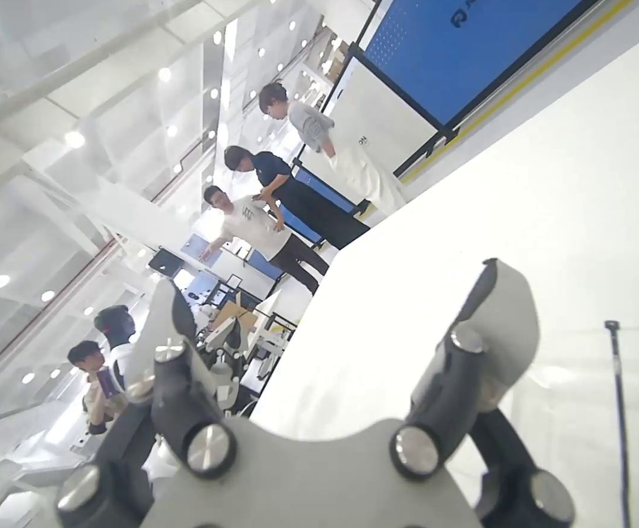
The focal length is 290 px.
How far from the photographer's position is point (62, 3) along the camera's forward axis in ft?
7.559

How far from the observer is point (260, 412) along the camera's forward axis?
25.57 inches

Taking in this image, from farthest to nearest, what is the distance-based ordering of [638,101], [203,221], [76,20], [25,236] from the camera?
[203,221], [25,236], [76,20], [638,101]

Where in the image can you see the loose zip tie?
(623, 436)

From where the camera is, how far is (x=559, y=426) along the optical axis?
0.532 feet

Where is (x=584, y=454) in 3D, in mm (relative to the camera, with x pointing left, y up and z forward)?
(-148, -106, 146)

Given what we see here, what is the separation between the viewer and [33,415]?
4.163m

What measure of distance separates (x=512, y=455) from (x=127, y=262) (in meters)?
6.176

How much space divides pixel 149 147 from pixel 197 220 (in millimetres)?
1504

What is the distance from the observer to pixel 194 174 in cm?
545.3

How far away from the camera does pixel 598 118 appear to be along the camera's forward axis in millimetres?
269

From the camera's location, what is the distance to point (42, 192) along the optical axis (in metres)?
3.423

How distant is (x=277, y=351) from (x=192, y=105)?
467.6 centimetres

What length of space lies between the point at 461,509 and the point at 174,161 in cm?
614.0

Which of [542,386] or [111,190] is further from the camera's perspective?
[111,190]

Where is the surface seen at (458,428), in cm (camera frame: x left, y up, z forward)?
(-3.3, -3.8, 6.2)

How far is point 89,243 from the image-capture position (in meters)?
4.586

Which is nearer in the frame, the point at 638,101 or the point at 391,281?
the point at 638,101
